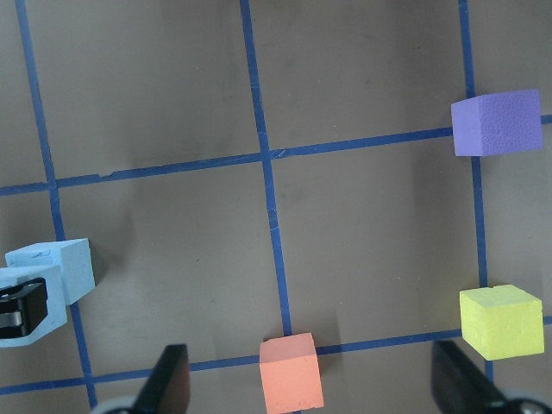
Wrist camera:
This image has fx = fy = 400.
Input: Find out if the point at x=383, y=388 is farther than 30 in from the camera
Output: No
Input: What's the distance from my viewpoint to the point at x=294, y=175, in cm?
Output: 45.5 cm
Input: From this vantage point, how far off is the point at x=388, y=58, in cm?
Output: 44.1 cm
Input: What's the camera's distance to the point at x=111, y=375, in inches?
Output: 18.9 in
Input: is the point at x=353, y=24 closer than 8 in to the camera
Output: No
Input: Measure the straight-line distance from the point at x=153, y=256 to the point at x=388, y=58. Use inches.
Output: 13.6 in
